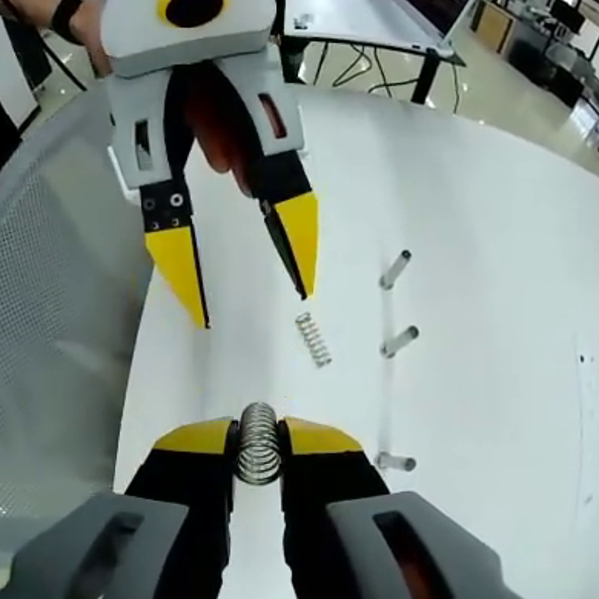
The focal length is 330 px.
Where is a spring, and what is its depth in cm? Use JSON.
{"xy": [306, 323], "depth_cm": 30.9}
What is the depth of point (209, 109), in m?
0.16
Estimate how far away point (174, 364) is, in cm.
29.2
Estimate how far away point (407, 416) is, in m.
0.26
